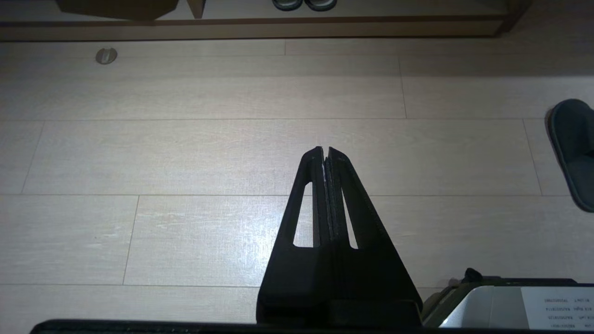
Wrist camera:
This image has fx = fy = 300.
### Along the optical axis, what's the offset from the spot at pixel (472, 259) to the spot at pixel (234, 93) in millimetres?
147 mm

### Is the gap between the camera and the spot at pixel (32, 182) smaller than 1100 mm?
Yes

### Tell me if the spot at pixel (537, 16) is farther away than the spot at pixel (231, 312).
Yes

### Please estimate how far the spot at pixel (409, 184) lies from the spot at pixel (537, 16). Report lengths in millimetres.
628 mm

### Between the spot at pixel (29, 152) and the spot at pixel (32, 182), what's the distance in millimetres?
82 mm

